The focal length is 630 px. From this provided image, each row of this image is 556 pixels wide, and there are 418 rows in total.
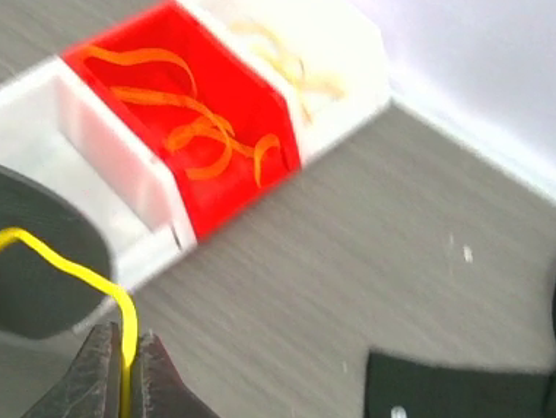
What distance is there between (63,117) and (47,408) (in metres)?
0.473

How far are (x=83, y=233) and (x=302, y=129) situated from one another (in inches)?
13.47

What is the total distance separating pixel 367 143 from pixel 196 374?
284 millimetres

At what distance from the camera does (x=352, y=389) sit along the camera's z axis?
1.640 feet

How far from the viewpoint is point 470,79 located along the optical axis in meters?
0.659

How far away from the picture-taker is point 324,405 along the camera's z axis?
1.598 ft

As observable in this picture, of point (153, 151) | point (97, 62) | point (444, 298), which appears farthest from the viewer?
point (444, 298)

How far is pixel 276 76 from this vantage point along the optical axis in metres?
0.537

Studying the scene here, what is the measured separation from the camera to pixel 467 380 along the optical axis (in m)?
0.526

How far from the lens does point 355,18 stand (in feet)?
1.947

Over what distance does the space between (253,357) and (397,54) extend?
354 millimetres

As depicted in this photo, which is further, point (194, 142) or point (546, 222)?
point (546, 222)

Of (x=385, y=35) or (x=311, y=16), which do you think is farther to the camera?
(x=385, y=35)

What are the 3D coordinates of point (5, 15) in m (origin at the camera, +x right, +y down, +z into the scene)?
(-0.270, -0.195, 0.605)

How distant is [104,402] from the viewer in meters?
0.091

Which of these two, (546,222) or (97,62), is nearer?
(97,62)

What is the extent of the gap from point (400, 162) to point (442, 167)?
0.134 ft

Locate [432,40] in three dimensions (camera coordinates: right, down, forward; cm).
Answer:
(13.9, -15.6, 65.3)

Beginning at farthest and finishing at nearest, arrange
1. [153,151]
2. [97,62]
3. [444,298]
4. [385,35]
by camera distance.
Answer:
1. [385,35]
2. [444,298]
3. [97,62]
4. [153,151]

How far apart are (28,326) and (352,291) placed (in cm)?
34.8

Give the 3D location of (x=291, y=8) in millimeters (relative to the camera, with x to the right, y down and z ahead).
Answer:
(8, -188, 632)

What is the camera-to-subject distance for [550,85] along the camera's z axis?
62.3 centimetres

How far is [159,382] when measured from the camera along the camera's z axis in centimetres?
10.2
